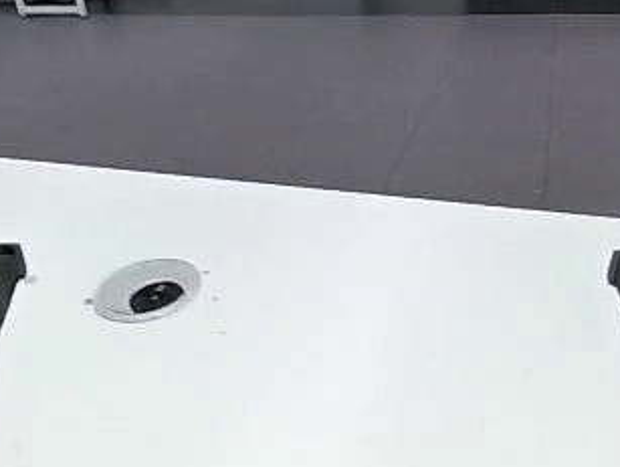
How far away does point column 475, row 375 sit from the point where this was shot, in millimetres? It's about 275 millimetres away.
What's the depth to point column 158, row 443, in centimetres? It's 25.7 centimetres away.
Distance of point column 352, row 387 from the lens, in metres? It's roughly 0.275 metres from the lens.
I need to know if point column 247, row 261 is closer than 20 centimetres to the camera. No.
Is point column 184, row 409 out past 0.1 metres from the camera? Yes.
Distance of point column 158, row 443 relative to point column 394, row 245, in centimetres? The distance is about 17.8 centimetres.
